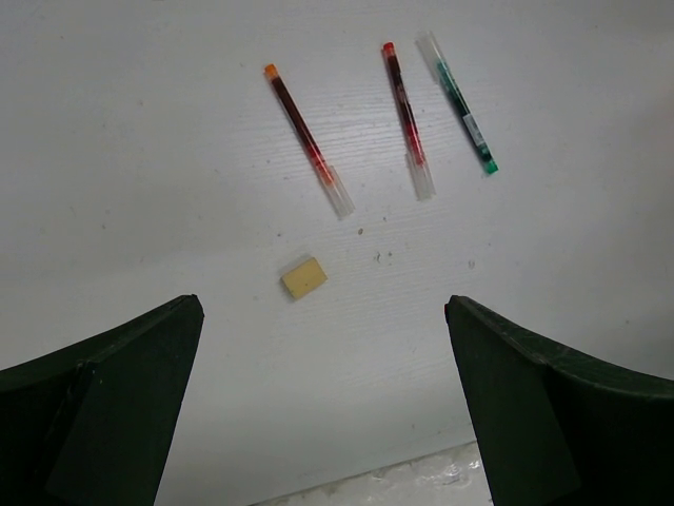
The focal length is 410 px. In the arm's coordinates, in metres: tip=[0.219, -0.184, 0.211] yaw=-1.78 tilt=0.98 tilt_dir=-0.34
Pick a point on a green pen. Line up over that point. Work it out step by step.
Green pen: at (427, 42)
Going straight down, the gripper lands at: (289, 295)
Offset right in the picture ≈ 0.124 m
Offset up in the picture ≈ 0.231 m
Picture right, in the arm's axes = (cos(yaw), sin(yaw)) = (cos(-1.78), sin(-1.78)) = (-0.208, -0.978)
Picture up, in the arm's axes = (-sin(yaw), cos(yaw)) = (0.978, -0.208)
Move = offset right × picture right + offset up × picture up = 0.124 × (-0.208, -0.978) + 0.231 × (0.978, -0.208) = (0.200, -0.169) m
Target = tip + move = (0.219, -0.184) + (0.200, -0.169) = (0.419, -0.353) m
Distance to move = √(0.200² + (-0.169)²) = 0.262 m
Lined up to begin with (within 0.02 m)? 0.262 ≥ 0.02, so no
